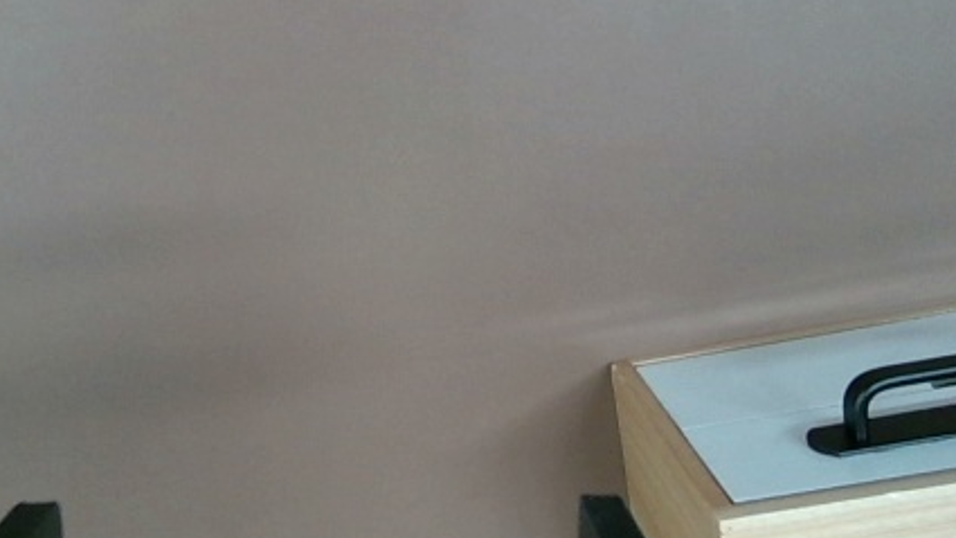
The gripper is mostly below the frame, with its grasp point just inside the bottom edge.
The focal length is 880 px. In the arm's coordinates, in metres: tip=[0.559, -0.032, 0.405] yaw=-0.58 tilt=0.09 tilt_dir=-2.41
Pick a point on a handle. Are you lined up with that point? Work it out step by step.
Handle: pixel (855, 435)
Spot straight below the gripper: (378, 174)
Gap right in the image ≈ 0.234 m
Gap up in the image ≈ -0.107 m
Image right, in the arm's axes = (cos(yaw), sin(yaw)) = (cos(-0.58), sin(-0.58)) = (0.836, -0.548)
Image up, in the arm's axes = (-sin(yaw), cos(yaw)) = (0.548, 0.836)
Move = gap right × image right + gap up × image up = 0.234 × (0.836, -0.548) + (-0.107) × (0.548, 0.836) = (0.137, -0.218) m
New position = tip + move = (0.559, -0.032) + (0.137, -0.218) = (0.696, -0.250) m
Distance to move = √(0.137² + (-0.218)²) = 0.257 m
Lined up (within 0.02 m)? 0.257 ≥ 0.02, so no
